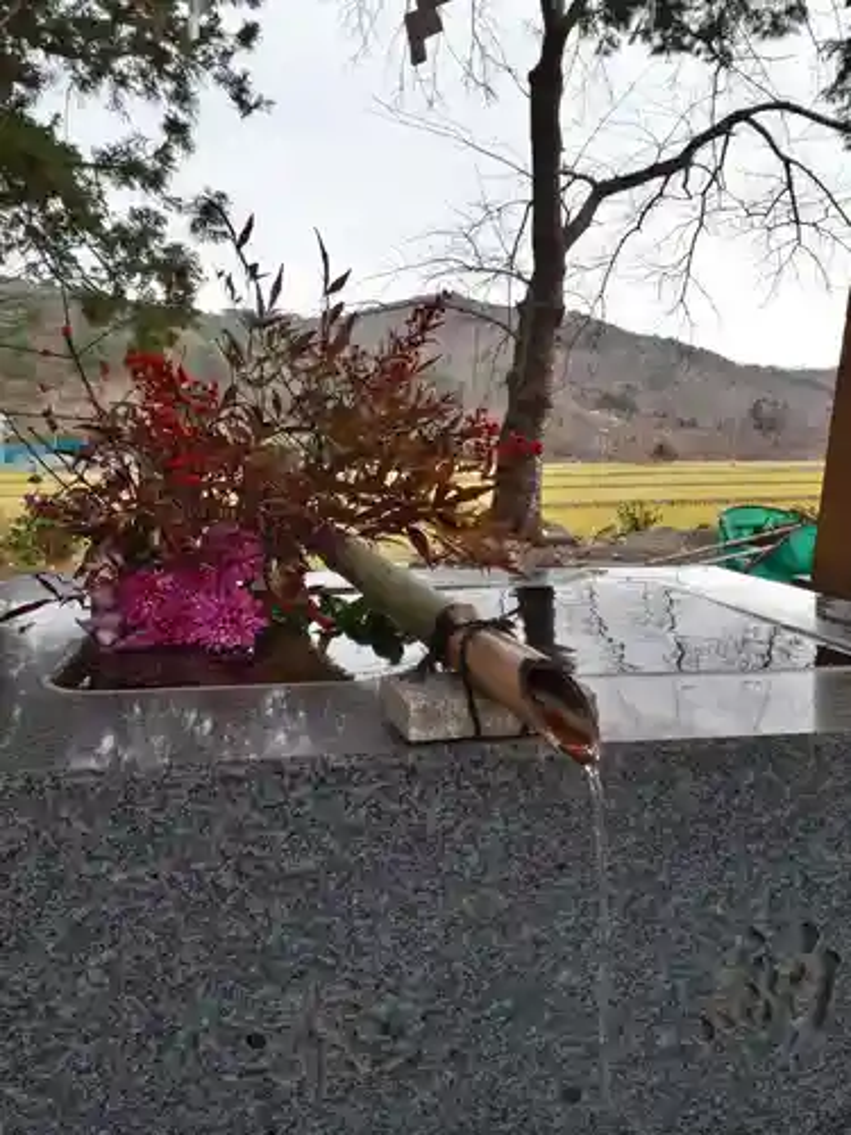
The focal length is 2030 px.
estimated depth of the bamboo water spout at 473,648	2.16 meters.
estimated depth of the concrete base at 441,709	2.17 meters.
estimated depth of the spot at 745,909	2.23 meters.
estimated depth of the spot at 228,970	2.13 meters.
